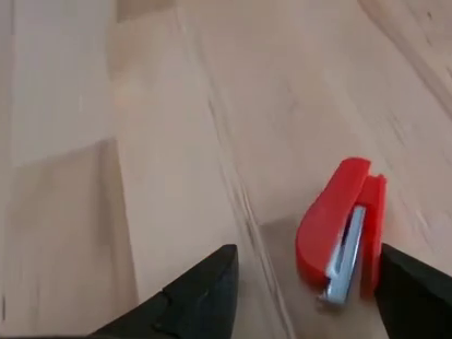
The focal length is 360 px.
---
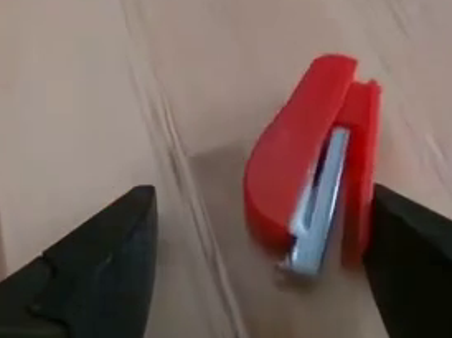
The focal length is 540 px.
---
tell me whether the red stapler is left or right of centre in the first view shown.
Right.
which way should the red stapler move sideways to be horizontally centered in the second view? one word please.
Left.
